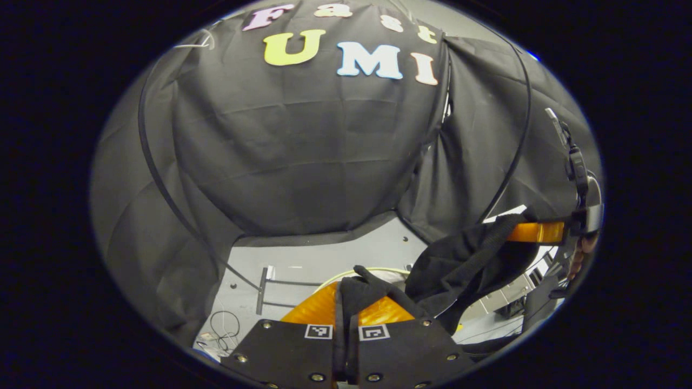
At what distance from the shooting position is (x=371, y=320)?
7.2 centimetres

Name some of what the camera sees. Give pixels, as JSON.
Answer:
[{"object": "grey floor", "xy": [324, 253]}]

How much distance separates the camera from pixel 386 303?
89mm

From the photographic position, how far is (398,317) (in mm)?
72

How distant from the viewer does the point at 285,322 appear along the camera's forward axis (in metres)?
0.065
